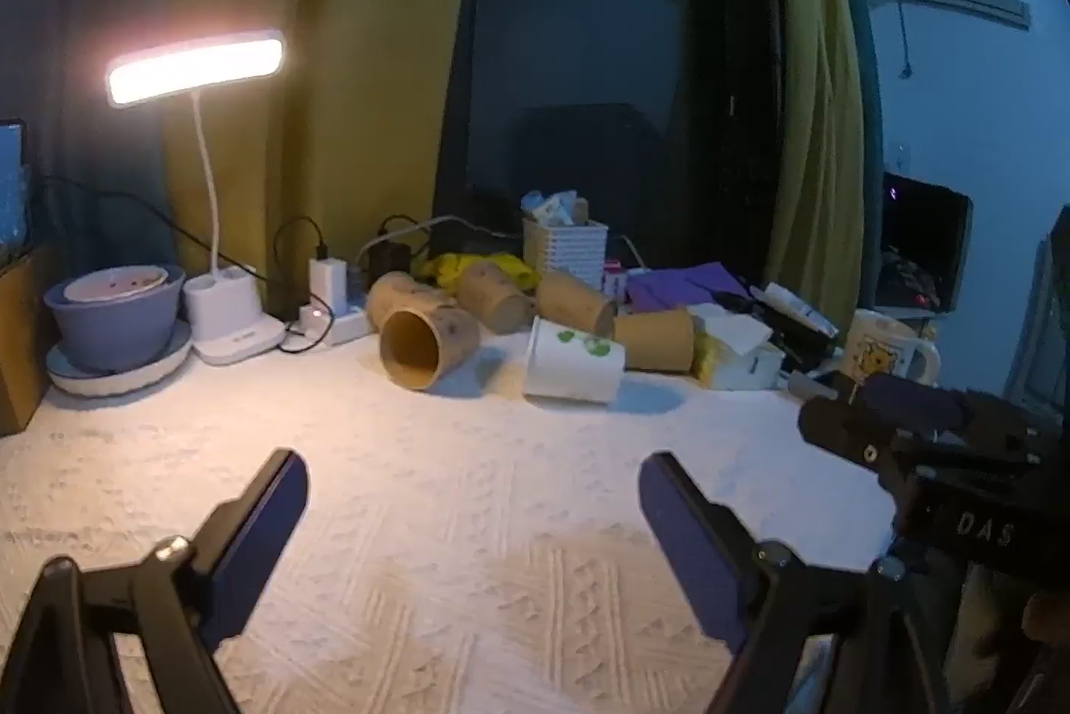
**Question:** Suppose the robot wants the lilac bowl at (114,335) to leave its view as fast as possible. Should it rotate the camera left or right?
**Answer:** right

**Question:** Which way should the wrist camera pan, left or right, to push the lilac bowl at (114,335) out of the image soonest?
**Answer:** right

